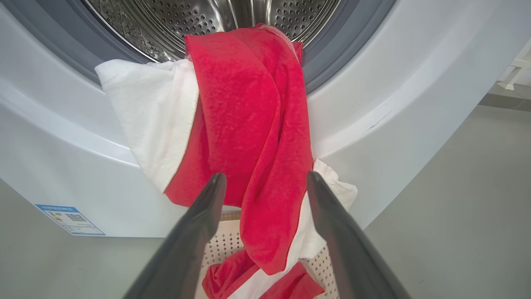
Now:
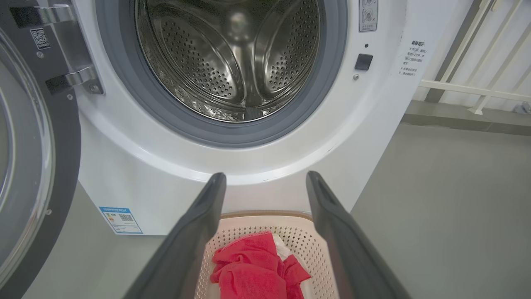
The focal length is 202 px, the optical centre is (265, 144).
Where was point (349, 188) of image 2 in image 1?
[388, 183]
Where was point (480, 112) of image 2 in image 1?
[511, 87]
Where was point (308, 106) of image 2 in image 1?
[346, 46]
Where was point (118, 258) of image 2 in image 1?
[75, 266]
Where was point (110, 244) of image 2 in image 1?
[67, 247]
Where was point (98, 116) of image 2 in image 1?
out of view
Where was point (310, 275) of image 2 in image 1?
[323, 289]
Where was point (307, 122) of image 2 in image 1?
[339, 78]
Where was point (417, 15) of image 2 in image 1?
out of view
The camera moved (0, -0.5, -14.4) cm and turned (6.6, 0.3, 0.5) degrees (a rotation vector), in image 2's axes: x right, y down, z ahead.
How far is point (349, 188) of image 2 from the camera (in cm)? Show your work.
In image 1: (388, 183)
Lens distortion: small
With the camera's turn undone = (388, 183) rotated by (-6.6, -0.3, -0.5) degrees = (391, 207)
Disparity in x = 391 − 349 = 42 px
Pixels from centre = 391 − 265 = 126 px
Depth = (focal length × move right − pixels from centre × move ahead) ÷ disparity = (202 × 0 − 126 × (-14.4)) ÷ 42 = (0 − (-1814.4)) ÷ 42 = 1814.4 ÷ 42 = 43.2 cm
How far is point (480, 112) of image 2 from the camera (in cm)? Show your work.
In image 1: (511, 87)
Lens distortion: too large to triangulate
Estimated depth ≈ 124.7 cm
